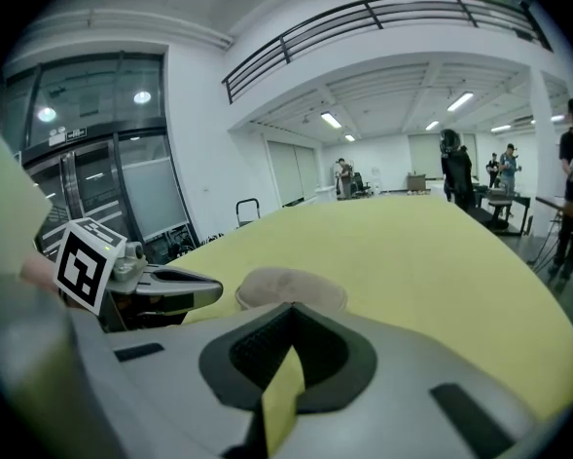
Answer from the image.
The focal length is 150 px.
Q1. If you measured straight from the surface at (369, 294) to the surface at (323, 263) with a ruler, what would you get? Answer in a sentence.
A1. The estimated distance from the surface at (323, 263) to the surface at (369, 294) is 12.0 cm.

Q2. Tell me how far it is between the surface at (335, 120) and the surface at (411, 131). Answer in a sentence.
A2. The direct distance between the surface at (335, 120) and the surface at (411, 131) works out to 383.9 cm.

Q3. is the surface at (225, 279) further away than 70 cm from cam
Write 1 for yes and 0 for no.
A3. 0

